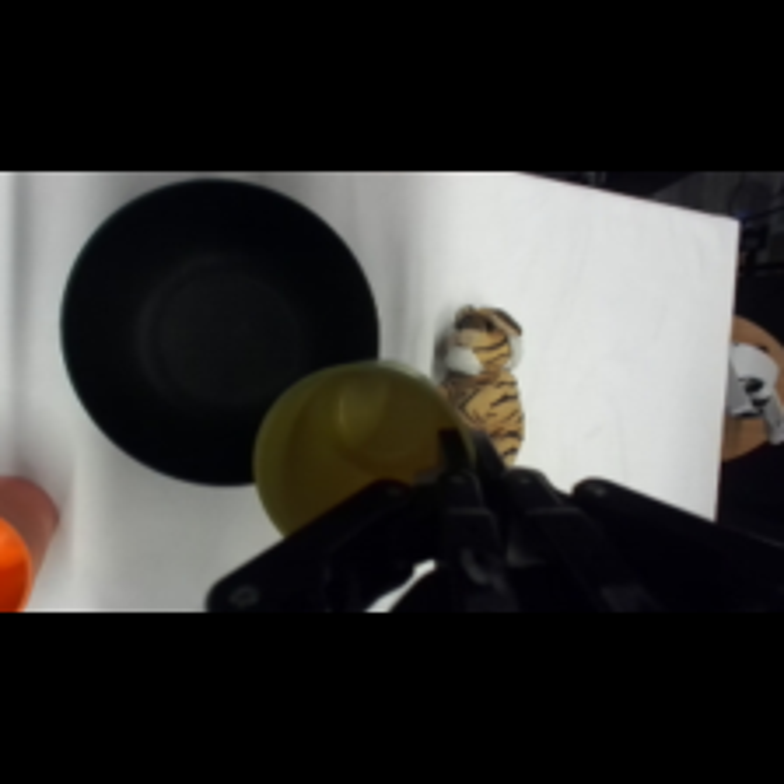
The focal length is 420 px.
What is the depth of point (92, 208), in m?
0.269
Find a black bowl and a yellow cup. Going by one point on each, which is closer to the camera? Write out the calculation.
Black bowl: at (215, 323), depth ≈ 29.7 cm
Yellow cup: at (348, 442), depth ≈ 21.2 cm
Depths: 21.2 < 29.7
Closer: yellow cup
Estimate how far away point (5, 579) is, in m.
0.248
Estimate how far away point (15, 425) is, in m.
0.261
